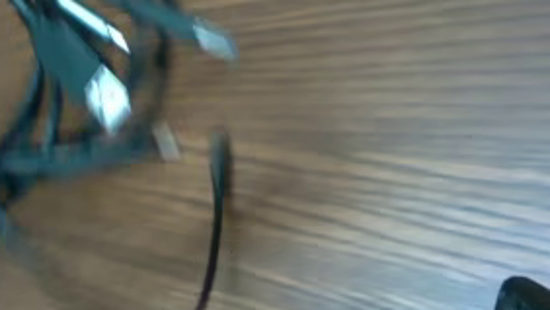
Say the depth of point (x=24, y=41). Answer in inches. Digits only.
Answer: 18.4
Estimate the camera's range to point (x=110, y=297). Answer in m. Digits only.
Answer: 0.375
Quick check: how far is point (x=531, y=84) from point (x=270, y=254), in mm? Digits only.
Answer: 156
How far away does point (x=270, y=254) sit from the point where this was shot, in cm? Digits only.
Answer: 34.7
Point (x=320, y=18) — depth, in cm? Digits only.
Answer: 37.9
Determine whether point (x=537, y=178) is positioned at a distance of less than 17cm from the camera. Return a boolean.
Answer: False
